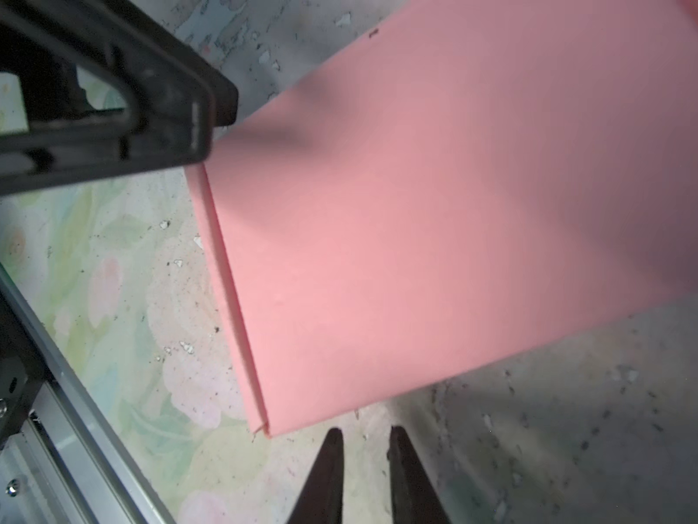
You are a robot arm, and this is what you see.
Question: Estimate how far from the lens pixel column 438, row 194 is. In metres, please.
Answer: 0.086

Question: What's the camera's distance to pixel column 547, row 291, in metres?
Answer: 0.072

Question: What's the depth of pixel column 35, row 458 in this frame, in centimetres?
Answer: 20.7

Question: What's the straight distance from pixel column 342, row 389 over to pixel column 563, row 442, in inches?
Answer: 3.2

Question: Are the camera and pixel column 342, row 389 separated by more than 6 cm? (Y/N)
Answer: Y

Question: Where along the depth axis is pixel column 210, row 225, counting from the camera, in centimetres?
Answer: 11.2

